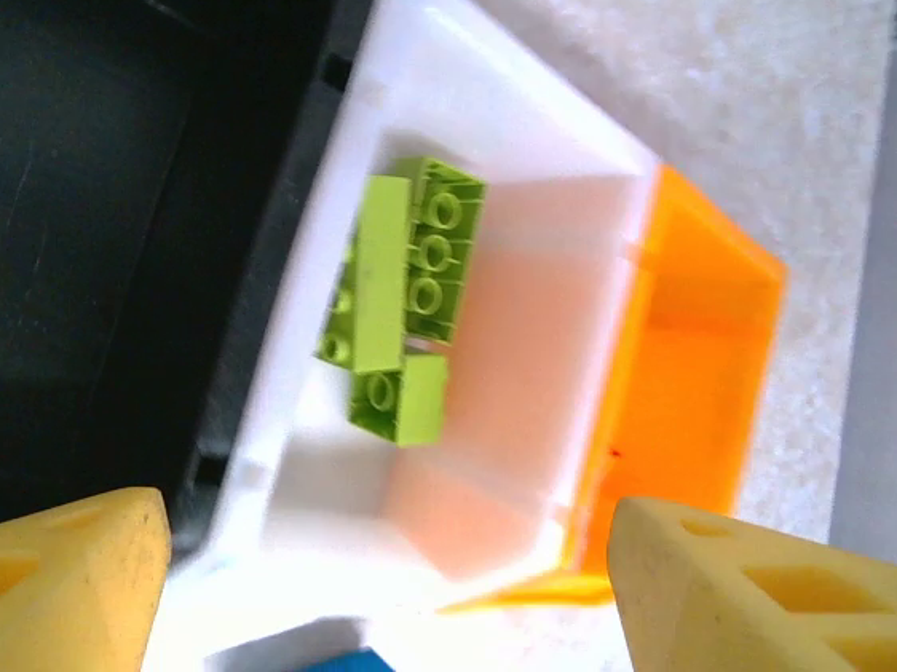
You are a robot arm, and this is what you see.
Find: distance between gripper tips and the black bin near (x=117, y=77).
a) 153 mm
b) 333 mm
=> a) 153 mm
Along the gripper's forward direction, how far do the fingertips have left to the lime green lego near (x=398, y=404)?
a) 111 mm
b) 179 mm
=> a) 111 mm
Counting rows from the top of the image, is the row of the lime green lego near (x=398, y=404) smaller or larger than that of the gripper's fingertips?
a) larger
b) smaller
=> b) smaller
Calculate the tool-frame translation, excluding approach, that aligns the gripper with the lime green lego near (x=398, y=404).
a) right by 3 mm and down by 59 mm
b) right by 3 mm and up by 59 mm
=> a) right by 3 mm and down by 59 mm
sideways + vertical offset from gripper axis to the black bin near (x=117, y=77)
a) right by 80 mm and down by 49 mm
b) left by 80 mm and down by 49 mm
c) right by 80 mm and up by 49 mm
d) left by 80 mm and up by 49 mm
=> d) left by 80 mm and up by 49 mm
